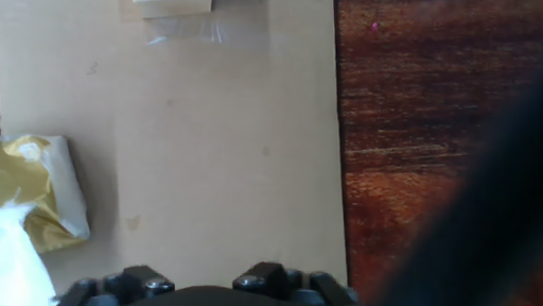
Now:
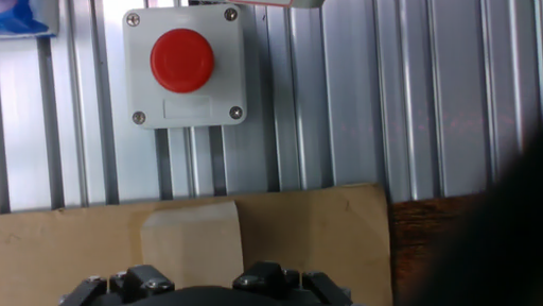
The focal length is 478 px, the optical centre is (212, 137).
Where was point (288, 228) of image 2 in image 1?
out of view
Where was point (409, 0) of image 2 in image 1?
out of view
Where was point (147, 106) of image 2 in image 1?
out of view
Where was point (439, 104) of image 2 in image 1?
out of view
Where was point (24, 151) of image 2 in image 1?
out of view
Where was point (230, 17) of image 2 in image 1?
out of view
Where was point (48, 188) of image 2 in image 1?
out of view
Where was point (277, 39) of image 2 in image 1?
out of view
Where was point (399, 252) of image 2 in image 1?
out of view
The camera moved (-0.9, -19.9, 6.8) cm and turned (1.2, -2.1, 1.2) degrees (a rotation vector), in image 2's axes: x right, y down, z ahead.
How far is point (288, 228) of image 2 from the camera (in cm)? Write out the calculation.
Match in image 1: out of view, so can't triangulate
Depth ≈ 34.5 cm
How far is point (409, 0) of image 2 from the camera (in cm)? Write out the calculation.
Match in image 1: out of view, so can't triangulate
Depth ≈ 34.5 cm
